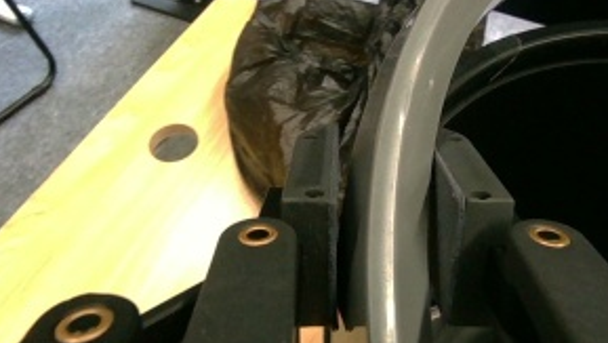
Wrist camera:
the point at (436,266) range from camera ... 8.4 centimetres
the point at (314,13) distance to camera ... 47.8 centimetres
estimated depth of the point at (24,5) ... 155.4 centimetres
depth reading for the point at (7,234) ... 42.4 centimetres
